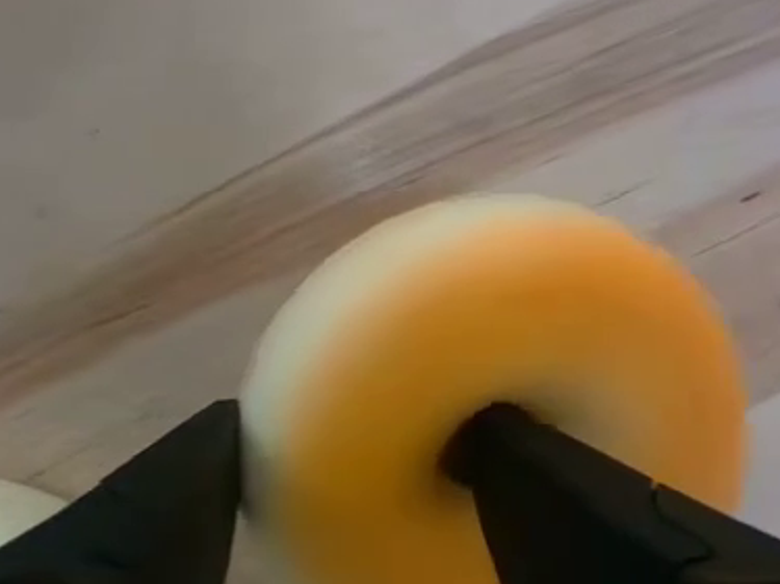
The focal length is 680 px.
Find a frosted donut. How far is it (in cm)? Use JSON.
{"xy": [496, 300], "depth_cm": 8.9}
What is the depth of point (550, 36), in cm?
10.8
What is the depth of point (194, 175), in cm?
10.9
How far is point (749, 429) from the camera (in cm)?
13.0
